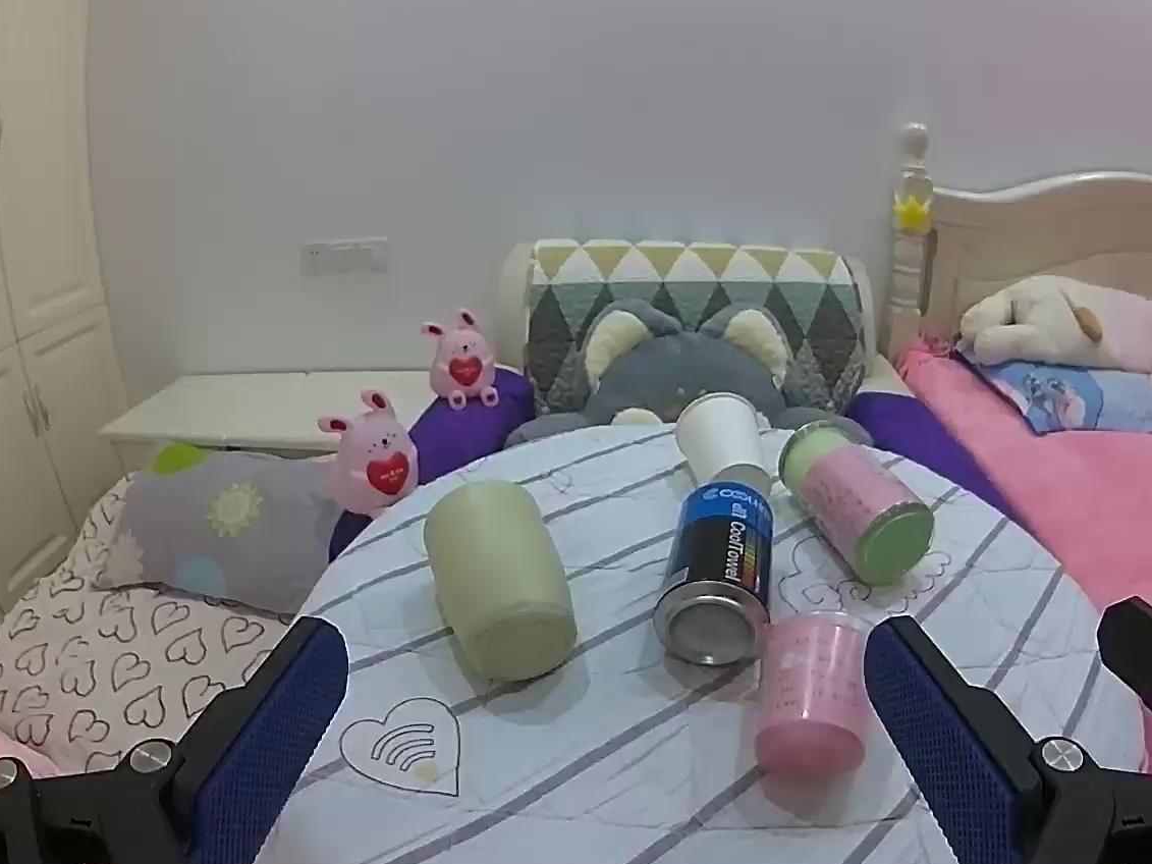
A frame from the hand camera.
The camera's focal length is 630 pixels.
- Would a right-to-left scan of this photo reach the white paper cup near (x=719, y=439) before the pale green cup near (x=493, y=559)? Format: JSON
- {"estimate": "yes"}
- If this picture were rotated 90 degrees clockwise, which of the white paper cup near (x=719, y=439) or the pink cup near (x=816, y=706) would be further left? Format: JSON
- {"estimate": "the pink cup"}
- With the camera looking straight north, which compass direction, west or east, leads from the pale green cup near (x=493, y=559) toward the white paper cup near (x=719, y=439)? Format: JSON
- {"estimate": "east"}
